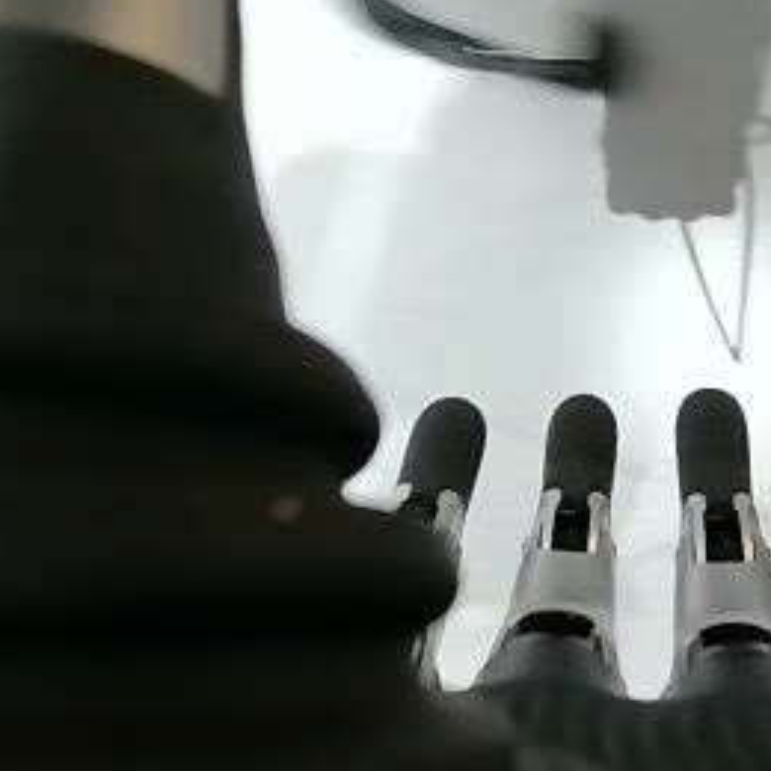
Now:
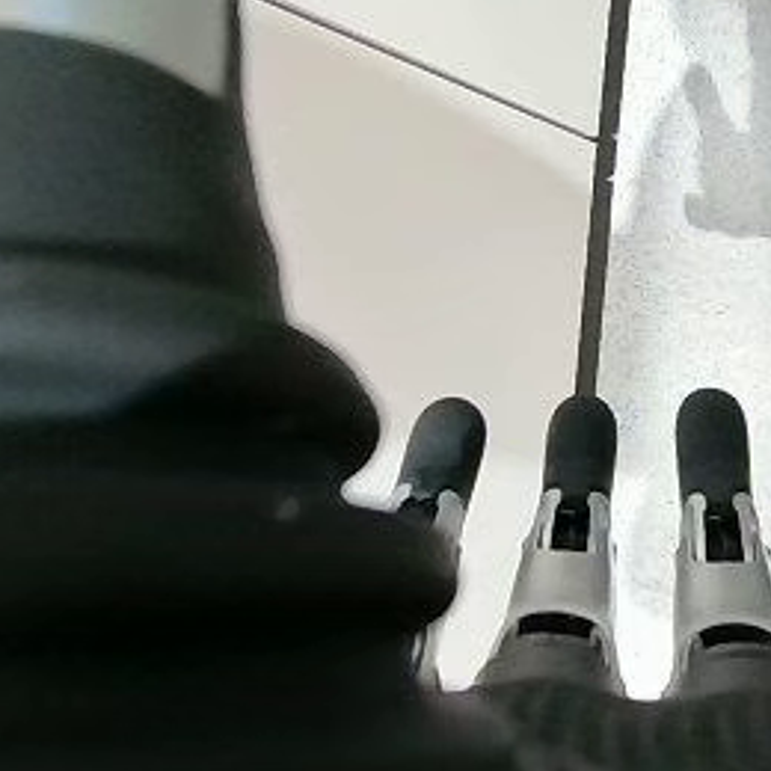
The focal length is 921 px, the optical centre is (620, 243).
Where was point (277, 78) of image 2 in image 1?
out of view
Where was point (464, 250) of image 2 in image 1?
out of view
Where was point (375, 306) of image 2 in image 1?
out of view
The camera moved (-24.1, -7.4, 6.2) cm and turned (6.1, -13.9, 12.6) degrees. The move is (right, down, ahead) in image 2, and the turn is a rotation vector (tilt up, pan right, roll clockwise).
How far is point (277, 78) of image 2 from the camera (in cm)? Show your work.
Same point in image 1: out of view, so can't triangulate
Estimated depth ≈ 31.2 cm
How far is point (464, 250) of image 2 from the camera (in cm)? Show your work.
Same point in image 1: out of view, so can't triangulate
Estimated depth ≈ 43.7 cm
